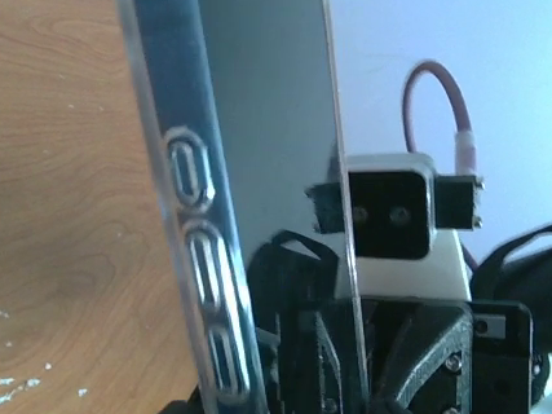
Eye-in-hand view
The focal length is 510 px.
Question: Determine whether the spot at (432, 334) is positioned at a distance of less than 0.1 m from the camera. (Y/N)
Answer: N

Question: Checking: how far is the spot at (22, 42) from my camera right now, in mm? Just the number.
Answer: 356

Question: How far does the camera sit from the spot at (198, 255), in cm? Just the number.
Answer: 7

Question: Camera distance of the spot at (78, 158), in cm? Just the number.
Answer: 38

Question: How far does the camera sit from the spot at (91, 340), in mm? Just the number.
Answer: 327

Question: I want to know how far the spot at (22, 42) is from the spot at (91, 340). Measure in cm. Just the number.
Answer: 21

